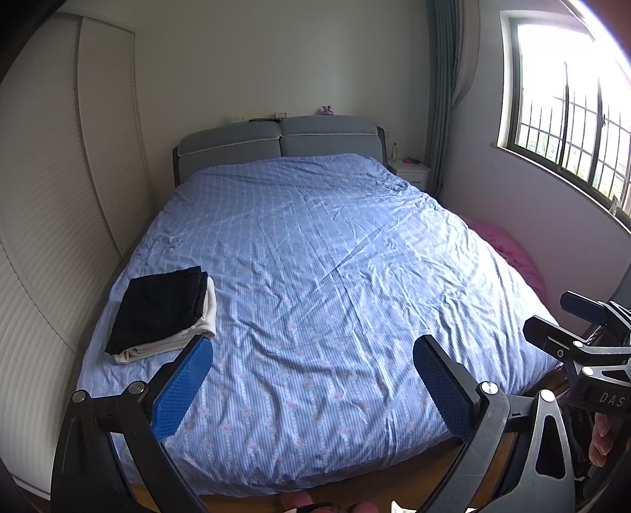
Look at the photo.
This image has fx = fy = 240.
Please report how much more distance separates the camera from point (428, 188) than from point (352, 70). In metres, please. 0.53 m
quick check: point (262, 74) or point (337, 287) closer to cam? point (337, 287)
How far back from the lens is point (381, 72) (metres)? 1.77 m
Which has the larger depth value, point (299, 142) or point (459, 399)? point (299, 142)
